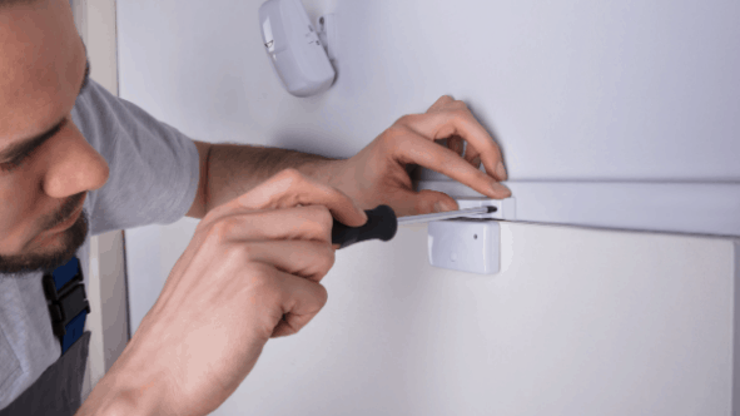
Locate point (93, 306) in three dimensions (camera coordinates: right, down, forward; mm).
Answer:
(-627, 223, 1107)

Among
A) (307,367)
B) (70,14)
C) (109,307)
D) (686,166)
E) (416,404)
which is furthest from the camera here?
(109,307)

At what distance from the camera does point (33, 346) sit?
0.66m

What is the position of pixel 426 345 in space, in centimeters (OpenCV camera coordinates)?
(6, 15, 55)

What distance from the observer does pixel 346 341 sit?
0.65m

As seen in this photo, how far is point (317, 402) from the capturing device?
2.26 feet

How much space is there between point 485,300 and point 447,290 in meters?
0.05

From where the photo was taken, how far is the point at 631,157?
0.40 metres

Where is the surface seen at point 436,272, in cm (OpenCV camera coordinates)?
(7, 7, 54)

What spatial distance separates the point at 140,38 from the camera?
3.30 feet

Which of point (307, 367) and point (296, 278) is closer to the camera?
point (296, 278)

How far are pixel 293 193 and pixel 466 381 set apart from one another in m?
0.27

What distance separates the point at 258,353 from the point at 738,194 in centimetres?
35

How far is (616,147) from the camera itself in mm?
408

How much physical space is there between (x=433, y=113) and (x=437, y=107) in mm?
26

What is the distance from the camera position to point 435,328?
55 centimetres

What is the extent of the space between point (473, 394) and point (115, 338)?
0.92 m

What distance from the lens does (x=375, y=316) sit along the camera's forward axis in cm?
62

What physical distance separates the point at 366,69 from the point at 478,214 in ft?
0.74

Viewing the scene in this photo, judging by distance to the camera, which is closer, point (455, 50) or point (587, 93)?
point (587, 93)

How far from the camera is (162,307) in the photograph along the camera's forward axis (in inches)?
15.9

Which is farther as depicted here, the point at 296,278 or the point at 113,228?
the point at 113,228

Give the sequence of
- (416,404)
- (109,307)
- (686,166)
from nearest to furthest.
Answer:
(686,166) → (416,404) → (109,307)
